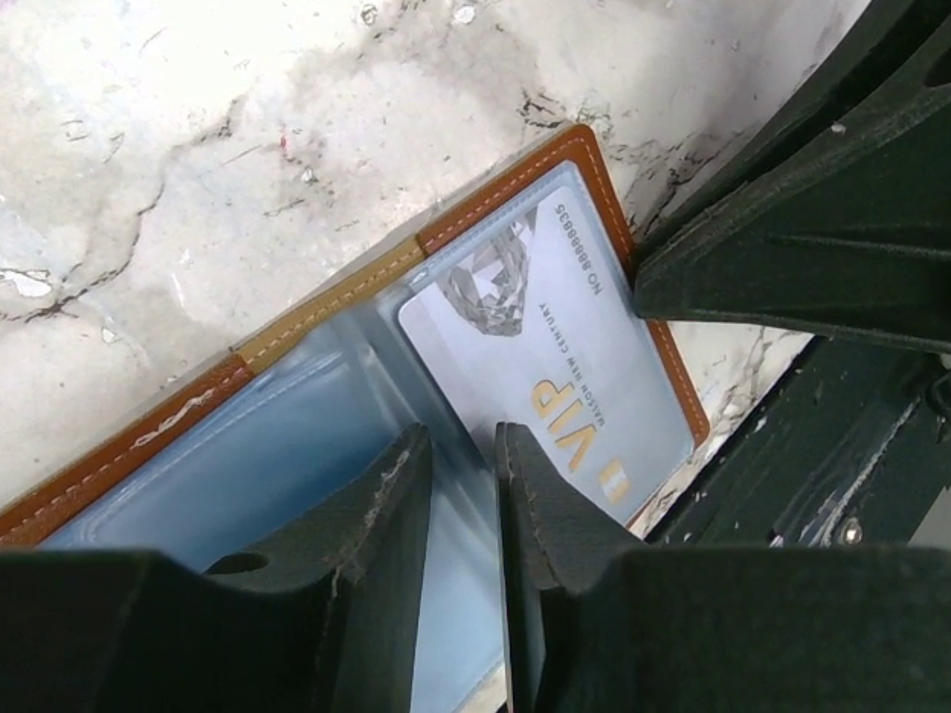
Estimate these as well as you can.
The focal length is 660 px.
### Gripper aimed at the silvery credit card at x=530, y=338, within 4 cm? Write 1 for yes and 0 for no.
1

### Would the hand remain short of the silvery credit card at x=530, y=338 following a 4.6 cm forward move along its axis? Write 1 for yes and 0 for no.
0

